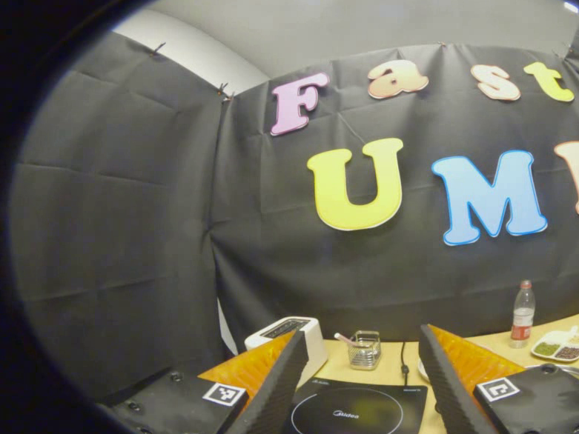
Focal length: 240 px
Seen from the camera, of point column 434, row 266 and point column 232, row 244 the further one is point column 232, row 244.
The distance between the camera and point column 193, row 317 comes out to 0.872 m.
The depth at point column 193, row 183 is 1.077 m.
Point column 218, row 120 is at a depth of 1.280 m.
Along the camera's viewing axis, point column 253, row 175 is 1.036 m out.
Point column 312, row 185 appears at a camera distance of 0.869 m.
